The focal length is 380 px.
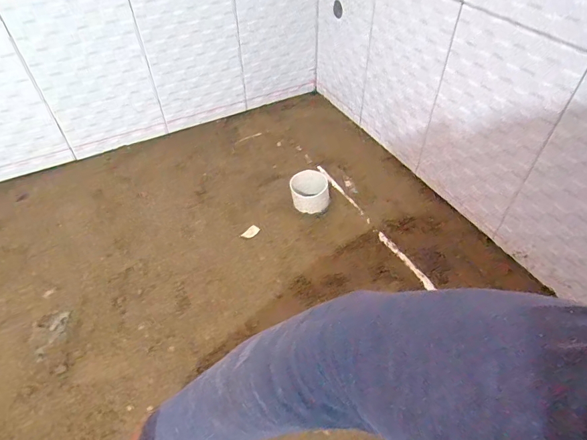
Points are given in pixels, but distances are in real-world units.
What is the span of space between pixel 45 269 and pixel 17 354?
0.645ft

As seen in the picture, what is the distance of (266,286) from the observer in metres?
0.80

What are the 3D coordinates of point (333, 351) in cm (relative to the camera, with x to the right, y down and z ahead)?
(2.7, 8.9, 25.7)

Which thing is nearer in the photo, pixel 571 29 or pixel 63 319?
pixel 571 29

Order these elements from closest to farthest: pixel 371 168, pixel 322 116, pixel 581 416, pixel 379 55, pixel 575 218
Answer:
pixel 581 416
pixel 575 218
pixel 379 55
pixel 371 168
pixel 322 116

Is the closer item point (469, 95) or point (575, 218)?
point (575, 218)

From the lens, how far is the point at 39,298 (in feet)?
2.56

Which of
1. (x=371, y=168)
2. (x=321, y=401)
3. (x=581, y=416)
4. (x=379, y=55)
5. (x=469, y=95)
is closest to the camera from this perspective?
(x=581, y=416)

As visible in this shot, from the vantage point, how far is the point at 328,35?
1139 mm

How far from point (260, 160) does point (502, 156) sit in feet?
1.99

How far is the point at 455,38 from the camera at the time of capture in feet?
2.40

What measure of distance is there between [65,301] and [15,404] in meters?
0.20

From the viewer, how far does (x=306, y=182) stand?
0.92m

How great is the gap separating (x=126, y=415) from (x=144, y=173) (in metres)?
0.61

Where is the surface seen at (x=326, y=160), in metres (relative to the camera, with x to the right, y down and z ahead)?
(0.094, -0.165, 1.063)

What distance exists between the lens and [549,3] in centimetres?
56.5

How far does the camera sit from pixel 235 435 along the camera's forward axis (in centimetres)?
33.8

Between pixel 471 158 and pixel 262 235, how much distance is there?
477 mm

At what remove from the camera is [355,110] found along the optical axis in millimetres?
1136

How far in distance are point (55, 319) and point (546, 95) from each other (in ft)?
3.15

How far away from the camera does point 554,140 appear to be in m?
0.61

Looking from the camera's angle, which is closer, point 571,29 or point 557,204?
point 571,29

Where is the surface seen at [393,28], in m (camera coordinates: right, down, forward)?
(0.232, -0.443, 0.880)
